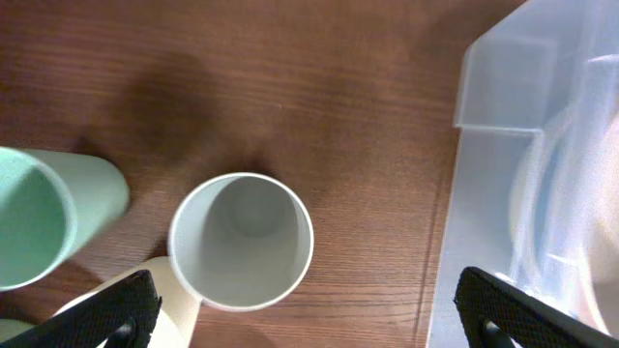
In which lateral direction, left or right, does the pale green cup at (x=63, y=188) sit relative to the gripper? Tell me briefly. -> Should be left.
